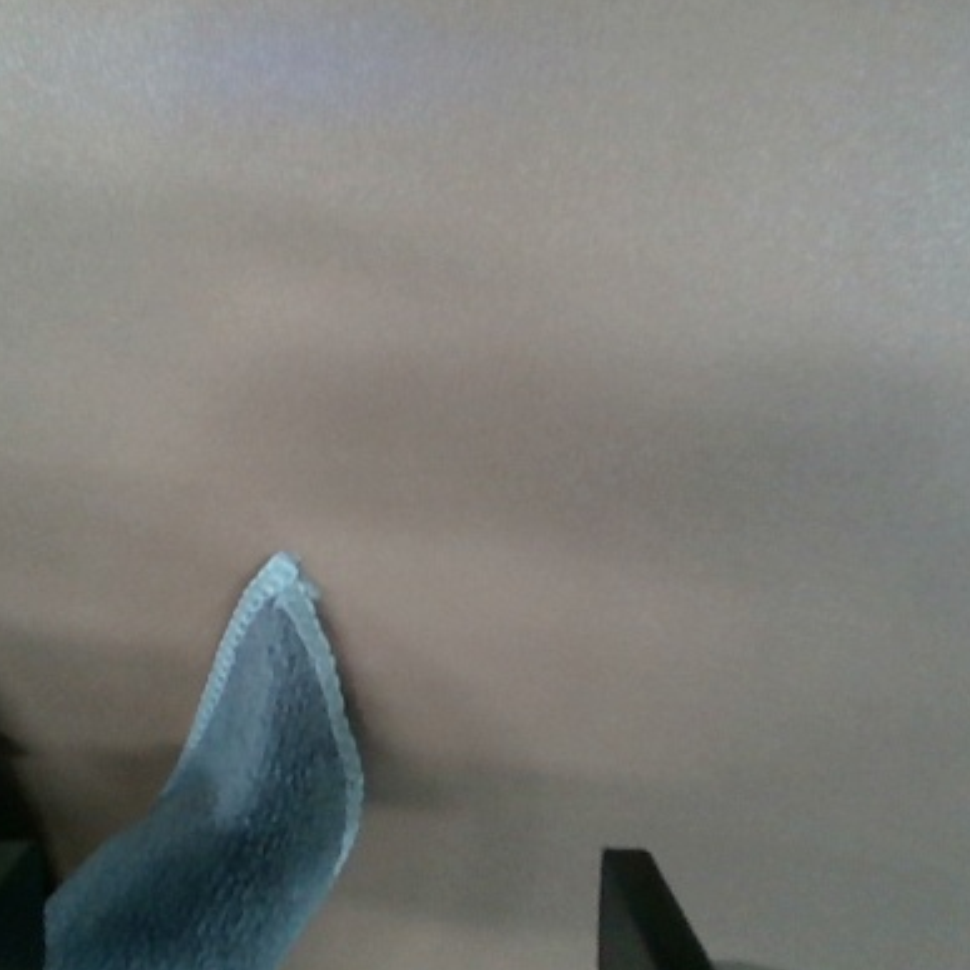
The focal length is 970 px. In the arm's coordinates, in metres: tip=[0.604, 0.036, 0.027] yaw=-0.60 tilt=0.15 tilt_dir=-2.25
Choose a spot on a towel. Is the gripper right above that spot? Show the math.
Towel: pixel (201, 916)
Where the gripper would land: (336, 817)
Gap right in the image ≈ -0.022 m
Gap up in the image ≈ -0.007 m
Image right, in the arm's axes = (cos(yaw), sin(yaw)) = (cos(-0.60), sin(-0.60)) = (0.825, -0.565)
Image up, in the arm's axes = (-sin(yaw), cos(yaw)) = (0.565, 0.825)
Move = gap right * image right + gap up * image up = -0.022 * (0.825, -0.565) + (-0.007) * (0.565, 0.825) = (-0.022, 0.007) m
New position = tip + move = (0.604, 0.036) + (-0.022, 0.007) = (0.582, 0.043) m
Distance to move = sqrt((-0.022)^2 + 0.007^2) = 0.023 m
Lined up (within 0.02 m)? 0.023 >= 0.02, so no
